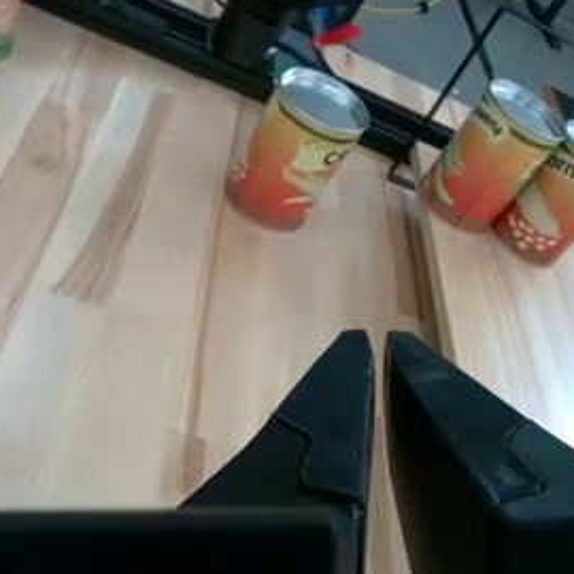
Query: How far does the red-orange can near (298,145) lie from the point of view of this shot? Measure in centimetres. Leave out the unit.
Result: 45.8
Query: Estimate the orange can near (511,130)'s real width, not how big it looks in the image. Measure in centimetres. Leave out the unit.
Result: 6.2
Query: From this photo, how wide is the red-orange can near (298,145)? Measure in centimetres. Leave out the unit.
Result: 6.2
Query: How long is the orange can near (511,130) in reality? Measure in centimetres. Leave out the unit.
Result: 11.2
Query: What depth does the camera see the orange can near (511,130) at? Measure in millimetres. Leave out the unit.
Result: 487
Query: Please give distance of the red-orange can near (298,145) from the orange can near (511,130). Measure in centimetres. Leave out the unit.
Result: 15.1
